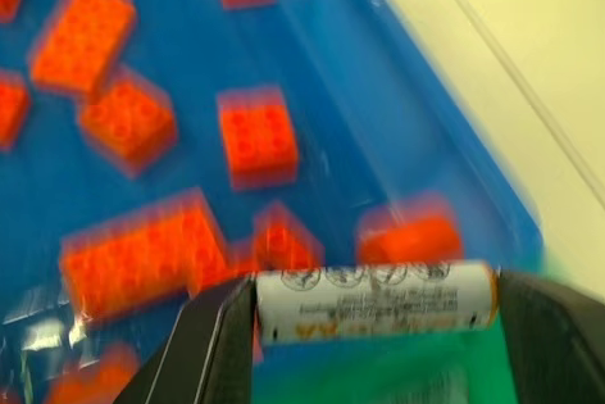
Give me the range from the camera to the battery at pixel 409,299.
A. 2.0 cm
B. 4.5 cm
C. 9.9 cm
C. 9.9 cm
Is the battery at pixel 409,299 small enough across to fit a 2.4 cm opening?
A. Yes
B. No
A. Yes
